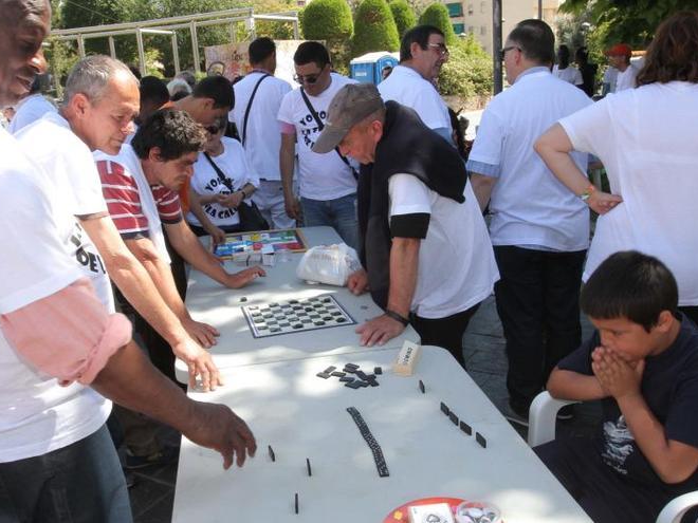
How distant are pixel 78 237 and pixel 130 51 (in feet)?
94.8

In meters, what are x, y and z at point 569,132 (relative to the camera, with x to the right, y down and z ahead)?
(0.83, -0.49, 2.52)

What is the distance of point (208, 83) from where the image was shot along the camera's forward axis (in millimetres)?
3582

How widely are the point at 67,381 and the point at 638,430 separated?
1.33 meters

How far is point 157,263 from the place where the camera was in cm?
236

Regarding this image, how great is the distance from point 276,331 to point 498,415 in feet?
2.92

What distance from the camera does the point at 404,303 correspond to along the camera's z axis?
89.7 inches

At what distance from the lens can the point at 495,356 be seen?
400 centimetres

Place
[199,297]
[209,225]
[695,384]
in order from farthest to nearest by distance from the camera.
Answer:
[209,225] → [199,297] → [695,384]

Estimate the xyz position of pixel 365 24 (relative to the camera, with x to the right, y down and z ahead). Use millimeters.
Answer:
(596, -8852, 24540)

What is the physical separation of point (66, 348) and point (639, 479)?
150 centimetres

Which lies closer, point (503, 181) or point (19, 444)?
point (19, 444)

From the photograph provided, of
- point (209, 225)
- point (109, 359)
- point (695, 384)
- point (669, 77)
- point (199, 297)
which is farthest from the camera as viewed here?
point (209, 225)

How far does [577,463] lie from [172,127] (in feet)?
6.11

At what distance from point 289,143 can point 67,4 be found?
116 feet

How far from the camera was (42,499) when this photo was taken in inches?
50.3

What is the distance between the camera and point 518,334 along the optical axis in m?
3.22

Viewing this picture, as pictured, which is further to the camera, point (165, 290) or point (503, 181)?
point (503, 181)

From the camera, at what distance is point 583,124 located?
2.49 metres

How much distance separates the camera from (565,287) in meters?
3.19

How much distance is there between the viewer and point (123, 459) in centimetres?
292

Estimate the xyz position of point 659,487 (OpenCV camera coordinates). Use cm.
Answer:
(79, 58, 173)

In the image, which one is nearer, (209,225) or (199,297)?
(199,297)
